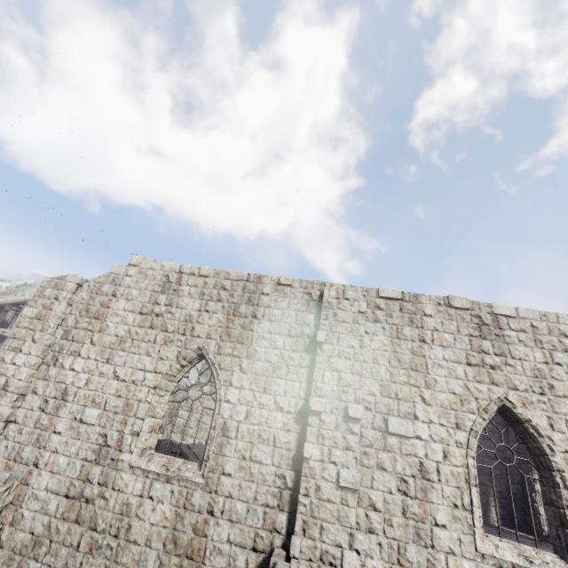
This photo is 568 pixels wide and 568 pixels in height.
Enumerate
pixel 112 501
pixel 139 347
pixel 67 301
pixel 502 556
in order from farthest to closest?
pixel 67 301 → pixel 139 347 → pixel 112 501 → pixel 502 556

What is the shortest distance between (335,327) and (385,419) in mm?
2680

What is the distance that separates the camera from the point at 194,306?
9320 mm

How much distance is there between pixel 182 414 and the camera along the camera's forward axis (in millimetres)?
16906

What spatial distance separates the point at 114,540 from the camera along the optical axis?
6.73 m

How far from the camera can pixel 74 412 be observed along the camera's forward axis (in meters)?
8.15

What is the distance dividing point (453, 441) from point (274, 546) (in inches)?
191

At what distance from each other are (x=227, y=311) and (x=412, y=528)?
7061 millimetres

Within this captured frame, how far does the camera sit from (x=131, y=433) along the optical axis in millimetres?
7805

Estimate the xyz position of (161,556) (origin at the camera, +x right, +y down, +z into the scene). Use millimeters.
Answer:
(-2822, 6244, 6520)

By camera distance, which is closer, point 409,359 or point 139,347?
point 409,359

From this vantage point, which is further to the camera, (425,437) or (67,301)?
(67,301)

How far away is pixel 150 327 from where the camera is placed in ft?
29.9

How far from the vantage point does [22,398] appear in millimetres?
8375

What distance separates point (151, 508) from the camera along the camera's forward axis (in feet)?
22.9

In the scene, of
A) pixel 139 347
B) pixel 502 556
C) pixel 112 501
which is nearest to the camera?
pixel 502 556

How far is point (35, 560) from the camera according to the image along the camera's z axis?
6.70 meters

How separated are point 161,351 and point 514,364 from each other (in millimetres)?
10041

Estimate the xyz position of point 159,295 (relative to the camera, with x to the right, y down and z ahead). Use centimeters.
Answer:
(-422, 41, 962)

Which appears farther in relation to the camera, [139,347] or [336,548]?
[139,347]

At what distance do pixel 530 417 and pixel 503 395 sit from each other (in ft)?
2.31

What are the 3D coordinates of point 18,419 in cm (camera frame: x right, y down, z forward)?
(-765, 389, 817)

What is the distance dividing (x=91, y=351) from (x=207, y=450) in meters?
4.82
